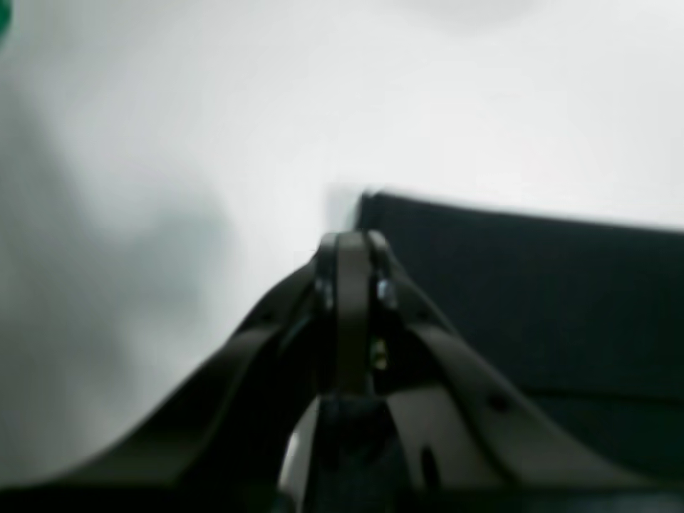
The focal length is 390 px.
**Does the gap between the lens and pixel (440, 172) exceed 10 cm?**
yes

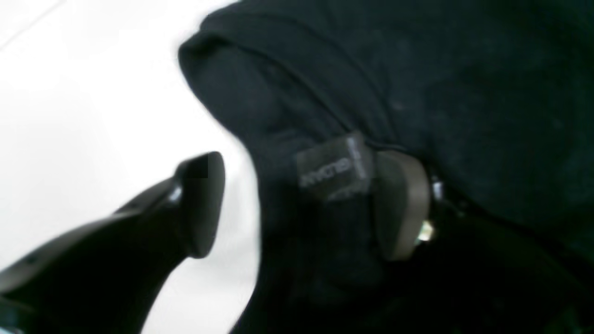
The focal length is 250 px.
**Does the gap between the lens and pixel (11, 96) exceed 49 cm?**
no

